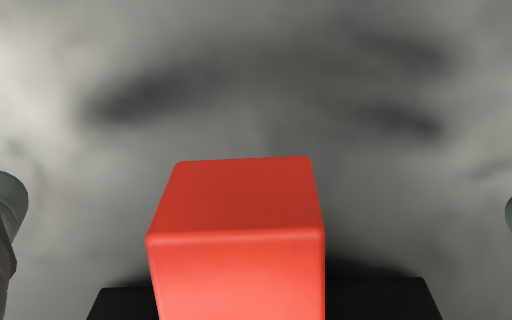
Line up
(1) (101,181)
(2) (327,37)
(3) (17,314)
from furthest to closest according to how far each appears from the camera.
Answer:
(3) (17,314)
(1) (101,181)
(2) (327,37)

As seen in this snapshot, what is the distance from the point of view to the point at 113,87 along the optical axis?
0.153 meters

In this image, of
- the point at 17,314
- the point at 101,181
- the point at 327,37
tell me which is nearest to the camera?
the point at 327,37

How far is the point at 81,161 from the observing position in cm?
16.5

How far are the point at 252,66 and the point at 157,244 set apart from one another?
0.077 metres

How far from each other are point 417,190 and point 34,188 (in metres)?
0.139

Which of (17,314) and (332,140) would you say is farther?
(17,314)

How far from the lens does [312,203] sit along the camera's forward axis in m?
0.098

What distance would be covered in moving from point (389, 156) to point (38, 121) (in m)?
0.121

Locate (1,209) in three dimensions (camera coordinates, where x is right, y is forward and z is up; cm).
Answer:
(-6.3, 11.5, -1.2)

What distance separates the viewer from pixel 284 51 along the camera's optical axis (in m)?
0.147

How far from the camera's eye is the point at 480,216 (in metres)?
0.172

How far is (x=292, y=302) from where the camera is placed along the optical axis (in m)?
0.097

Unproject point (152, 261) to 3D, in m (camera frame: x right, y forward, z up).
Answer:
(-0.021, 0.093, -0.020)

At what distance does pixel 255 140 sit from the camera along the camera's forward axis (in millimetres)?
160

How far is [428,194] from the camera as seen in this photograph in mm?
168

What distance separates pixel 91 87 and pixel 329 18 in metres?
0.080

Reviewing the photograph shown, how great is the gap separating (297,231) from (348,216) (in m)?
0.087

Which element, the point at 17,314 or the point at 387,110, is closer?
the point at 387,110

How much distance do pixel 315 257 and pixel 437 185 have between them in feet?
0.303

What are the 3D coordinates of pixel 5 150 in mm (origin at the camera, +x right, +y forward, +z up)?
(-88, 164, 3)

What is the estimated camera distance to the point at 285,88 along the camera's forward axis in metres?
0.152
